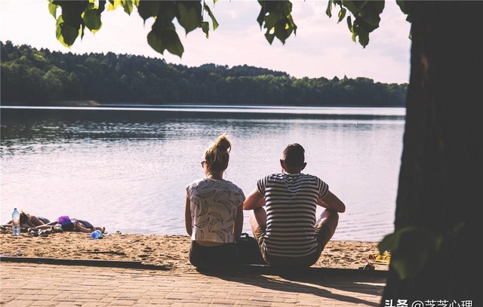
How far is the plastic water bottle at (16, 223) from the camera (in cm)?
984.0
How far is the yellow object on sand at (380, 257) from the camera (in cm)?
694.3
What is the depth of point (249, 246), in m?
5.73
